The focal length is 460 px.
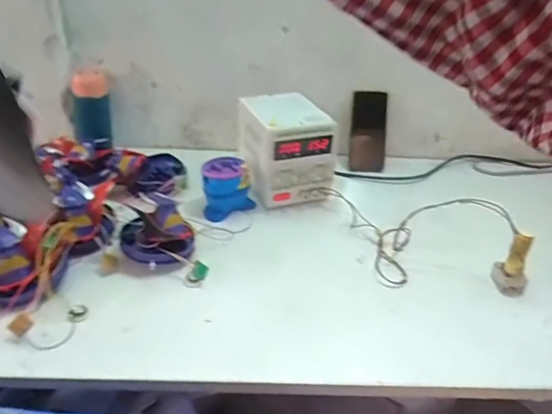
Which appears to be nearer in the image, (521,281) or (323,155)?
(521,281)

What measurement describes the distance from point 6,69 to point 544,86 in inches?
35.11

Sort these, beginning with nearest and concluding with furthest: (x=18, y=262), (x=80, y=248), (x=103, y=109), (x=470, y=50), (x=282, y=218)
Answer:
(x=470, y=50) < (x=18, y=262) < (x=80, y=248) < (x=282, y=218) < (x=103, y=109)

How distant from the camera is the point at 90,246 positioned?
0.672 m

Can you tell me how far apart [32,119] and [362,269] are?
67.5 cm

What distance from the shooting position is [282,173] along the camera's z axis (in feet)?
2.564

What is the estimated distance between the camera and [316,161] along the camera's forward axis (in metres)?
0.786

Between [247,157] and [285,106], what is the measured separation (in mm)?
117

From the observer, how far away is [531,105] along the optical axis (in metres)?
0.226

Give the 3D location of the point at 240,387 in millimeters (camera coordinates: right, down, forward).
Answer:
(-39, 202, 518)

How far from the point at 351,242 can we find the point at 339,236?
0.023 meters

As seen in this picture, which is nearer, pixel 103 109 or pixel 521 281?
pixel 521 281

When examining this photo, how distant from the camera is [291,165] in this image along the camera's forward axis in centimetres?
77.9

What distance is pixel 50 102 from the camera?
889mm

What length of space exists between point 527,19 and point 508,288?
58.7cm

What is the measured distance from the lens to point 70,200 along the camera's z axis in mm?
670

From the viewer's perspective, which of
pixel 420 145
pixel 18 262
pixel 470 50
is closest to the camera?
pixel 470 50

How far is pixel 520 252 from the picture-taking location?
25.49 inches

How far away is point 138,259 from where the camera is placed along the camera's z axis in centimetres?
65.3

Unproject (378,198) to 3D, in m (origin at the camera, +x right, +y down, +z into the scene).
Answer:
(0.213, -0.017, 0.966)

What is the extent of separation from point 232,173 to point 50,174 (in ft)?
0.931

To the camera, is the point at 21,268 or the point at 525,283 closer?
the point at 21,268

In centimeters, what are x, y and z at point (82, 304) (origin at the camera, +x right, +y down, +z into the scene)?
(-25.1, 12.6, 60.1)
